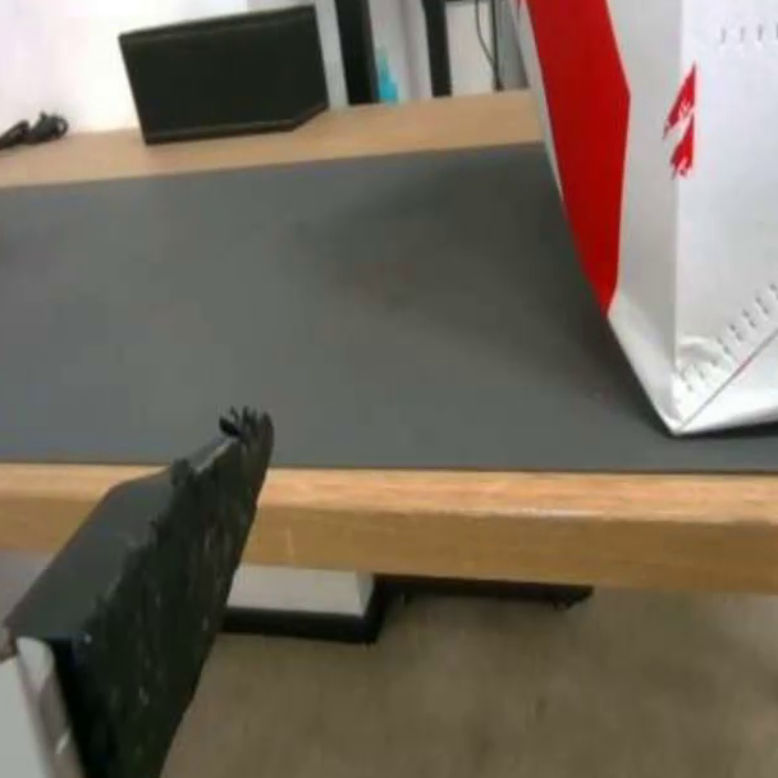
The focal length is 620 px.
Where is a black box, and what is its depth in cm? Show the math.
Pixel: (245, 73)
Edge pixels: (132, 90), (321, 63)
Apparent size = sqrt((321 - 132)^2 + (90 - 63)^2) = 191 px
True size ≈ 22.4 cm
Depth = focal length * true size / apparent size = 620 * 22.4 / 191 = 72.7 cm
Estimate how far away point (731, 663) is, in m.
1.125
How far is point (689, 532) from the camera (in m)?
0.208
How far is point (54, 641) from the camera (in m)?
0.070
